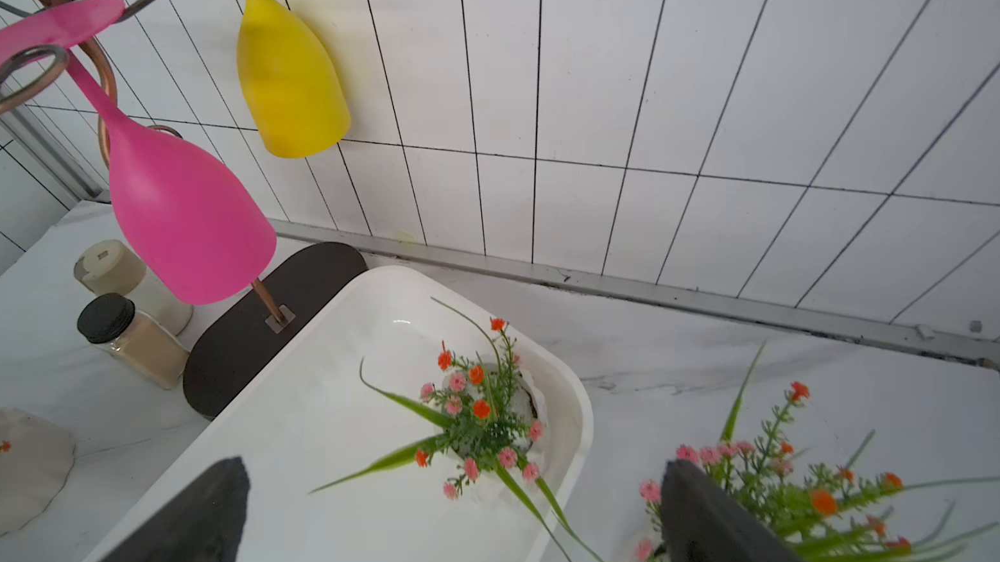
### Does the potted gypsophila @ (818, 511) have to shift right or left so it's in the horizontal middle of the photo?
Left

### To end up at the potted gypsophila, does the jar lid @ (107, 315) have to move farther from the camera or closer to it?
Closer

### Pick the potted gypsophila as your reference: is the jar lid to the left or to the right in the frame?
Left

